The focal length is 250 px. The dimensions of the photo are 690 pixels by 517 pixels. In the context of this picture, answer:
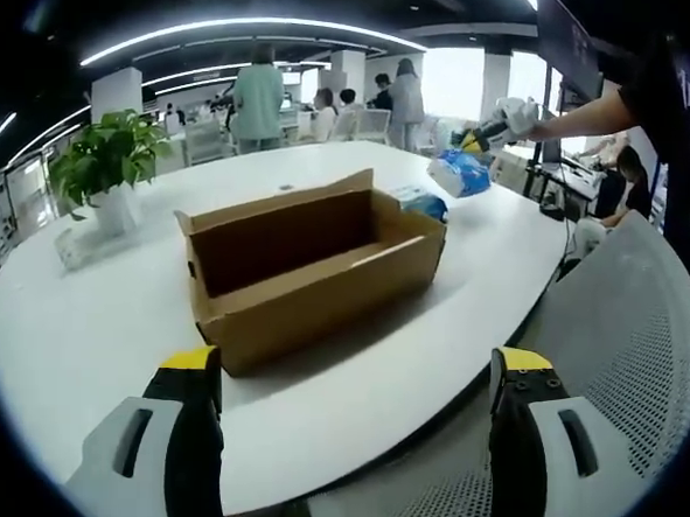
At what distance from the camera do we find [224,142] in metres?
2.589

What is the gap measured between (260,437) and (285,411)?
3.6 cm

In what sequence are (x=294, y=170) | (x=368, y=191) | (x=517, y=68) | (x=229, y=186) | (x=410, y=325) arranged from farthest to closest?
(x=517, y=68) → (x=294, y=170) → (x=229, y=186) → (x=368, y=191) → (x=410, y=325)

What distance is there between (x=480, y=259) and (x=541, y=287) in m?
0.126

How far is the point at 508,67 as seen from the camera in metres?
2.928

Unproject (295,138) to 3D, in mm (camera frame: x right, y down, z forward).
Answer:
(-588, -1409, 2634)

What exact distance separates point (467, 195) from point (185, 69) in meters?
6.954

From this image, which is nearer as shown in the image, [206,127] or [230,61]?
[206,127]

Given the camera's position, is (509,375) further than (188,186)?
No

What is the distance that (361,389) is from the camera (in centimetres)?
21.5

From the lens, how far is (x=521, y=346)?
250mm

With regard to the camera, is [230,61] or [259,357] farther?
[230,61]

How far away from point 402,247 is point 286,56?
719.6 cm

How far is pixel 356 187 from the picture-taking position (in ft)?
1.413

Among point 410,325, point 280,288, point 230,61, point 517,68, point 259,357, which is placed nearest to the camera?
point 259,357

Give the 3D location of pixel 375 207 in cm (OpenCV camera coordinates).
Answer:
(4.9, -8.4, 39.6)

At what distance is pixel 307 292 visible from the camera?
209mm

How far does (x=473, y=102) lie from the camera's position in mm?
3886

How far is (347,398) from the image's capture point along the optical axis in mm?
207

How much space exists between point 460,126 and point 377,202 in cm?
492.1

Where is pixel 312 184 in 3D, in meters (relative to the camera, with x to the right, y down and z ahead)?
(-0.091, -0.201, 0.655)

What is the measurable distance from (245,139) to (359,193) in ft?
6.704

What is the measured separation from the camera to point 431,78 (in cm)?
432.7
